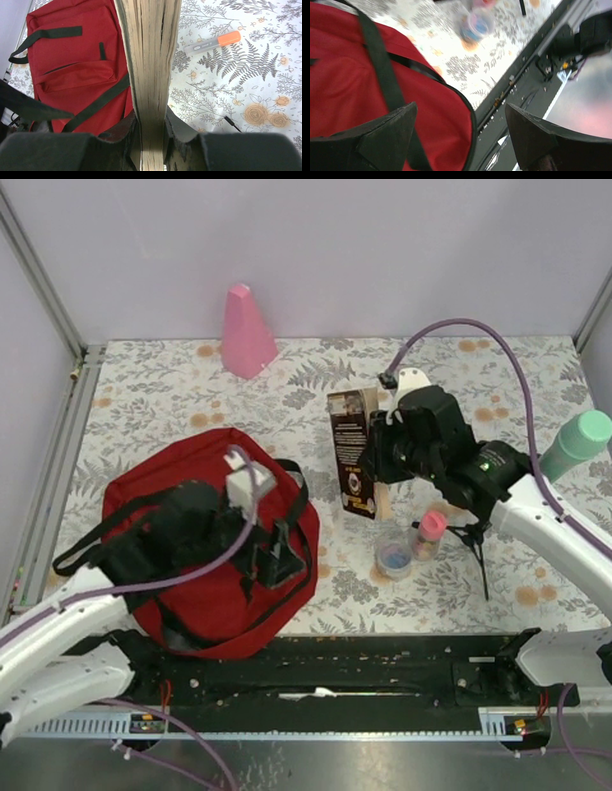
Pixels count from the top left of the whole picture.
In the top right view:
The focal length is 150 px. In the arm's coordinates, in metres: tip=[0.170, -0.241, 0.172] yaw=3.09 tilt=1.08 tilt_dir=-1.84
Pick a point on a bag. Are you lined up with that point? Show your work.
Bag: pixel (345, 82)
Spot straight below the gripper: (440, 108)
Gap right in the picture ~ -0.122 m
Gap up in the picture ~ 0.032 m
Picture right, in the arm's axes = (cos(yaw), sin(yaw)) = (cos(3.09), sin(3.09)) = (-0.999, 0.052)
Picture up, in the arm's axes = (-sin(yaw), cos(yaw)) = (-0.052, -0.999)
Move = gap right * picture right + gap up * picture up = -0.122 * (-0.999, 0.052) + 0.032 * (-0.052, -0.999) = (0.120, -0.038) m
New position = tip + move = (0.170, -0.241) + (0.120, -0.038) = (0.290, -0.279) m
Length of the move = sqrt(0.120**2 + (-0.038)**2) = 0.126 m
Lined up (within 0.02 m)? 0.126 >= 0.02, so no
